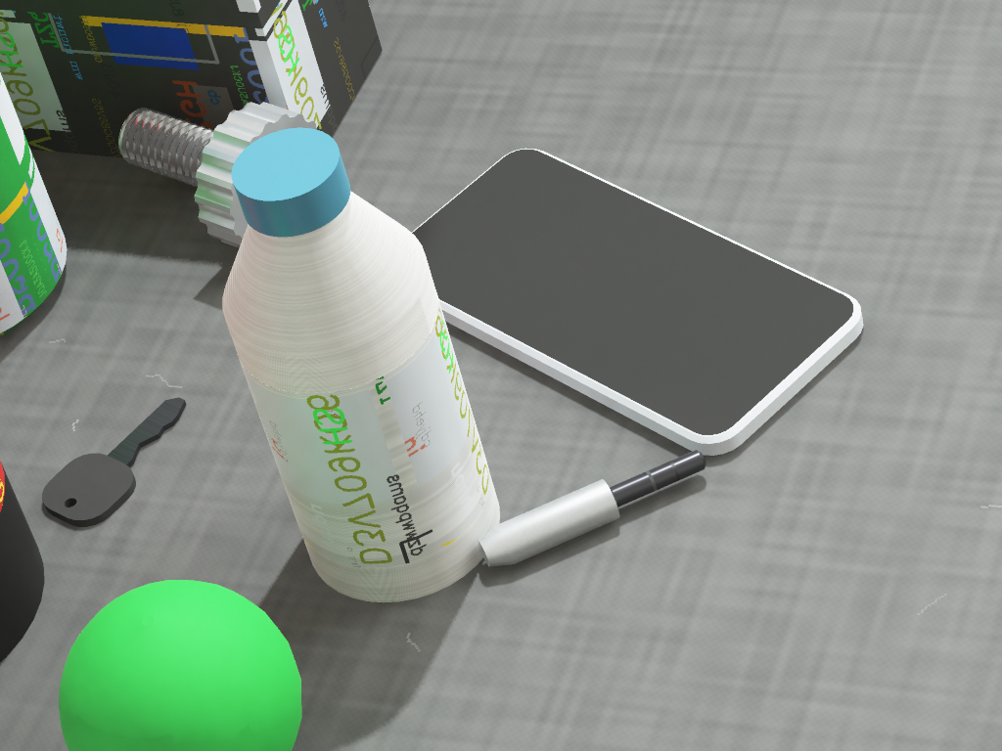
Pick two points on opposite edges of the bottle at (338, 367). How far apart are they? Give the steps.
True span ~ 5.7 cm
Edges: (253, 396), (447, 331)
Apparent span = sqrt((447 - 253)**2 + (396 - 331)**2) = 205 px
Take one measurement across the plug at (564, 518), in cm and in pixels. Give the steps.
True span ~ 7.1 cm
Edges: (482, 554), (704, 457)
Apparent span = sqrt((704 - 482)**2 + (554 - 457)**2) = 242 px
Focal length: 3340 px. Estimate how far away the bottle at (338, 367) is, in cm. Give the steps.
Distance from the camera = focal length * true span / apparent span = 3340 * 5.7 / 205 = 92.9 cm
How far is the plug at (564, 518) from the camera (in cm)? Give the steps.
Distance from the camera = focal length * true span / apparent span = 3340 * 7.1 / 242 = 98.0 cm
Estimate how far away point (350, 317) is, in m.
0.907
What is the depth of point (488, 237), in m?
1.074
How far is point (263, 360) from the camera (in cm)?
91.8
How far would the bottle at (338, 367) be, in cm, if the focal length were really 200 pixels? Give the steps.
Distance from the camera = focal length * true span / apparent span = 200 * 5.7 / 205 = 5.6 cm
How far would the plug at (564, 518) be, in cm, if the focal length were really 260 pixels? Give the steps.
Distance from the camera = focal length * true span / apparent span = 260 * 7.1 / 242 = 7.6 cm
